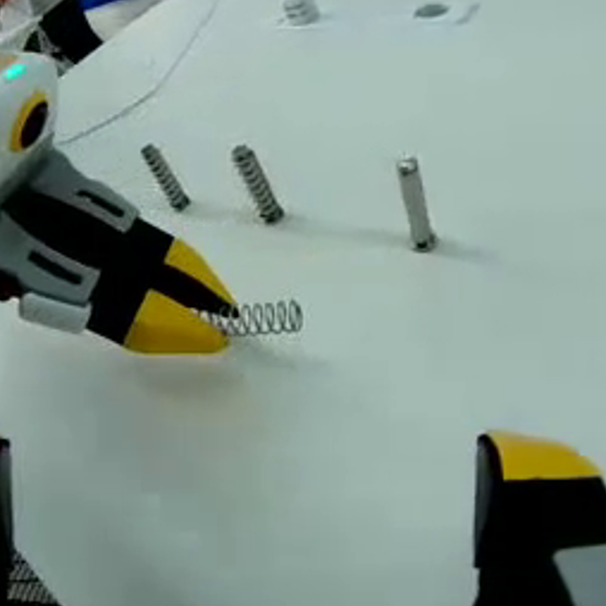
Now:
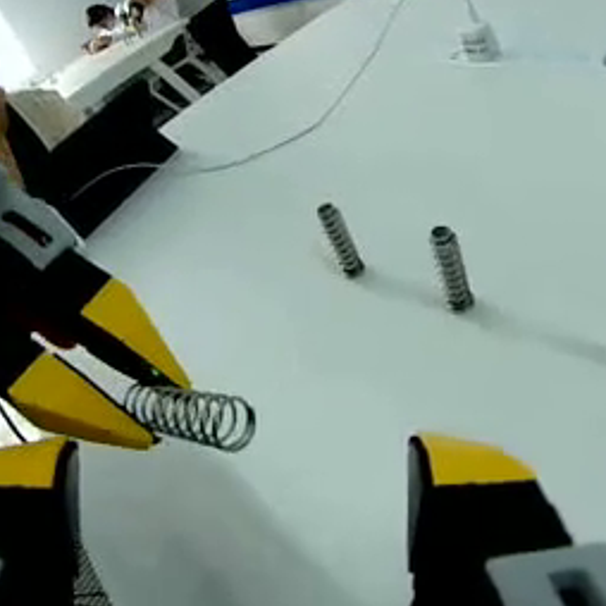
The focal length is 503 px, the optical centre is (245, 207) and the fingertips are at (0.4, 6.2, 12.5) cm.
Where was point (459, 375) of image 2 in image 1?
[272, 272]
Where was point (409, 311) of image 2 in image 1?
[227, 229]
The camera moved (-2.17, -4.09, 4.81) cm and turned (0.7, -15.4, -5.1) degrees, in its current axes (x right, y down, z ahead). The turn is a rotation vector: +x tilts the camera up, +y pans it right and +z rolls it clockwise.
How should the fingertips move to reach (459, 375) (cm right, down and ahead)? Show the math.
Match in image 1: (272, 272)
Lens distortion: too large to triangulate
Depth by eye ≈ 23.9 cm
Right of the camera ≈ 11.3 cm
Down from the camera ≈ 8.9 cm
From the fingertips = (right, down, depth) - fingertips = (11.3, 8.9, 23.9) - (0.4, 6.2, 12.5) = (10.9, 2.7, 11.4) cm
Is that point where the fingertips would close? no
